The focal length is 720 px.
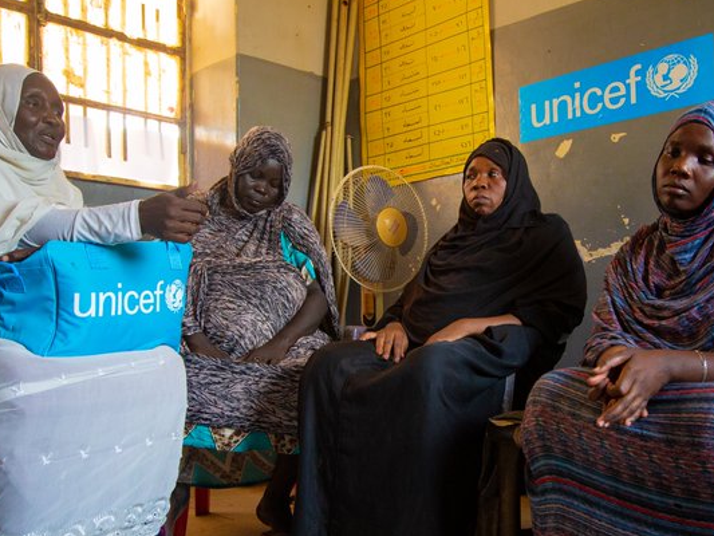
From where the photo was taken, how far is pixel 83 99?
12.8ft

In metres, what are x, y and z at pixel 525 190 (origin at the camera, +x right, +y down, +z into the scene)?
(0.63, -0.28, 2.61)

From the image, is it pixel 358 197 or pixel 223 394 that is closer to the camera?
pixel 223 394

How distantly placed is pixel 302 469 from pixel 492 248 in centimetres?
100

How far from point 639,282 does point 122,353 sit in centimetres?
140

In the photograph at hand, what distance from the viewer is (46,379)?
1801mm

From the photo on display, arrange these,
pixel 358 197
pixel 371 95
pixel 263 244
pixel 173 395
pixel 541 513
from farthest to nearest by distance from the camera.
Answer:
pixel 371 95, pixel 358 197, pixel 263 244, pixel 173 395, pixel 541 513

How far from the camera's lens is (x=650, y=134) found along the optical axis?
2.83m

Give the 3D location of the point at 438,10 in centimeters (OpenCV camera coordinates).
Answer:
(45, -134, 383)

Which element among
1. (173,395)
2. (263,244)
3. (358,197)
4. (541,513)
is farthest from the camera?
(358,197)

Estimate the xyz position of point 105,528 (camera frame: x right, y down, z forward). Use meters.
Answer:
(-0.62, 0.66, 1.88)

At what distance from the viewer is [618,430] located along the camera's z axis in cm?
154

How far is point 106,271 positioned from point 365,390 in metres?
0.76

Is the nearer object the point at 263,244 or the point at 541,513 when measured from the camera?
the point at 541,513

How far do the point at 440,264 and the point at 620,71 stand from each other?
1.17 metres

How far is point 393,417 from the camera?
2.03 m

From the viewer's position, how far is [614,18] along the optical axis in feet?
9.78

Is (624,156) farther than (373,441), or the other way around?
(624,156)

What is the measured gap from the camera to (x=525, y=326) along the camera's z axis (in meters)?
2.28

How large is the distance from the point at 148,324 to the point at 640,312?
1328 millimetres

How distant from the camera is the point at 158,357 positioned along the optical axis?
2.04 m

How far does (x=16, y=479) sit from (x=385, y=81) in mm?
3035

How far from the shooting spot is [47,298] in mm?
1858
